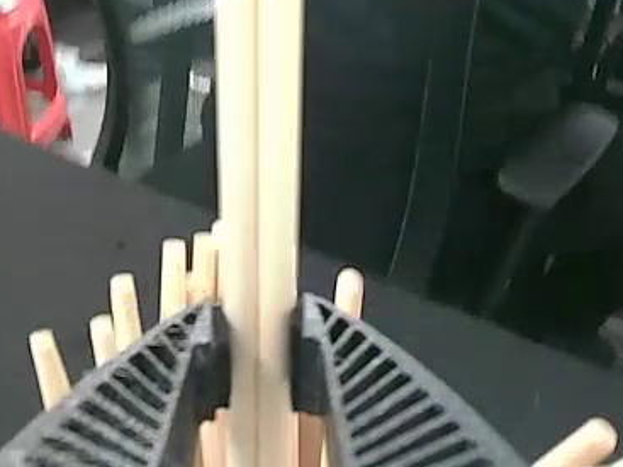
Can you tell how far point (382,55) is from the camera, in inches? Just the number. 23.2
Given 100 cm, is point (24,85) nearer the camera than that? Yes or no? No
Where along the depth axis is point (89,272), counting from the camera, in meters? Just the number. 0.420
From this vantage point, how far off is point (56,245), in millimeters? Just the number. 437
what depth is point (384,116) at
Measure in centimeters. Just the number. 61.9
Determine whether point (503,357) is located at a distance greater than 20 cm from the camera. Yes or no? Yes
